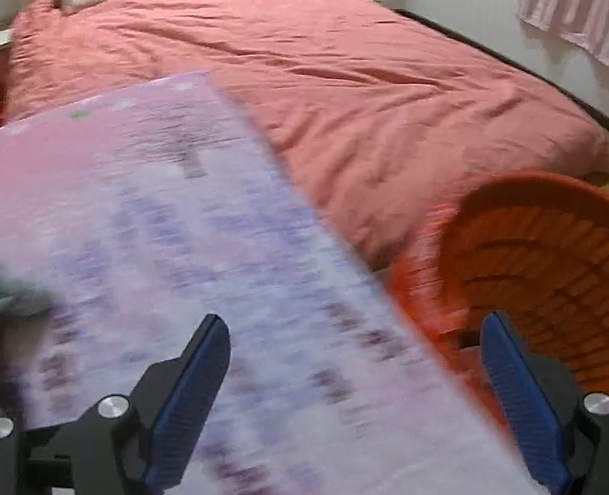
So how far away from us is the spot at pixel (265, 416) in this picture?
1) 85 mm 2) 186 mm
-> 2) 186 mm
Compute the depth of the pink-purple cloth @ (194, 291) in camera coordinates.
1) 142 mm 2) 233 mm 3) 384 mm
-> 2) 233 mm
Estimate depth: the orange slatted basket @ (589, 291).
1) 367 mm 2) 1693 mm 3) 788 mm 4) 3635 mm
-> 1) 367 mm
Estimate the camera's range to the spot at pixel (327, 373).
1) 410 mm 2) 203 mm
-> 2) 203 mm
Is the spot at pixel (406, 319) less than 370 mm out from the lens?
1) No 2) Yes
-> 2) Yes
